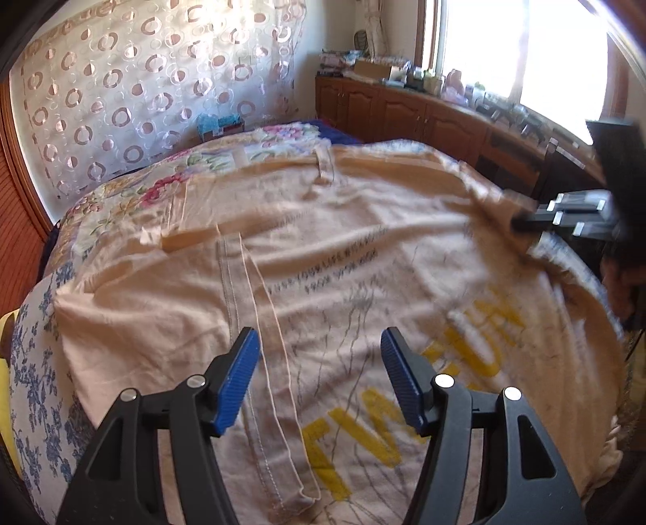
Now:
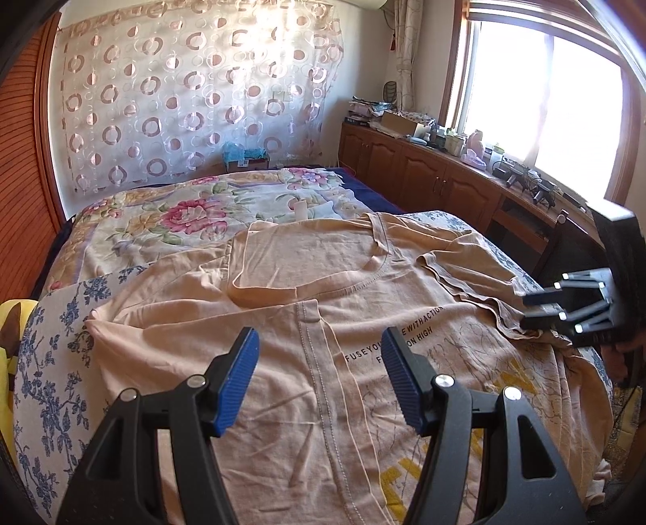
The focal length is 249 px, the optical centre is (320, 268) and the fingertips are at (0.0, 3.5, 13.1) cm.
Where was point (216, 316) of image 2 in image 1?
[145, 266]
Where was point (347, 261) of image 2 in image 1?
[286, 195]
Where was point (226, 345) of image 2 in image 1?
[153, 291]
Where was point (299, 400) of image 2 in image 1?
[210, 337]
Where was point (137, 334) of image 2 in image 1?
[88, 299]
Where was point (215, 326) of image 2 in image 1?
[145, 276]
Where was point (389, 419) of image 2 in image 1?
[315, 358]
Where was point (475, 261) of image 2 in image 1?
[438, 181]
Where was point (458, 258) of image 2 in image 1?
[417, 180]
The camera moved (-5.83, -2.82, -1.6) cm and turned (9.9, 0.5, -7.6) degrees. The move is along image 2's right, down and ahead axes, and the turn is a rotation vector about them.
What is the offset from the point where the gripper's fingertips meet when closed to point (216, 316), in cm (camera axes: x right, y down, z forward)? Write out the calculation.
Match in image 1: (145, 266)
Lens distortion: too large to triangulate
Estimated depth ≈ 17.3 cm
Right of the camera ≈ -7.8 cm
Down from the camera ≈ 3.6 cm
Offset = (right, down, depth) - fingertips = (-7.8, 3.6, 17.3) - (0.0, 3.5, 13.1) = (-7.8, 0.1, 4.2) cm
If I closed now, would that point be between the fingertips? no
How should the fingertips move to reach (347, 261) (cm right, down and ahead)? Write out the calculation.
Match in image 1: (286, 195)
Lens distortion: small
With the camera's turn undone = (286, 195) rotated by (-9.9, -0.5, 7.6) degrees = (292, 236)
Shift in x = 292 - 347 = -55 px
Pixels from centre = 292 - 320 = -28 px
Depth = (focal length · move right - pixels from centre · move ahead) / shift = (249 · (-5.83) - (-28) · (-1.6)) / (-55) = (-1451.67 - 44.8) / (-55) = -1496.47 / (-55) = 27.2 cm
Right of the camera = (x - centre x) · depth / focal length = (347 - 320) · 27.2 / 249 = 2.9 cm
Down from the camera = (y - centre y) · depth / focal length = (261 - 268) · 27.2 / 249 = -0.8 cm
Offset = (right, down, depth) - fingertips = (2.9, -0.8, 27.2) - (0.0, 3.5, 13.1) = (2.9, -4.3, 14.1) cm
If I closed now, would that point be between the fingertips? no
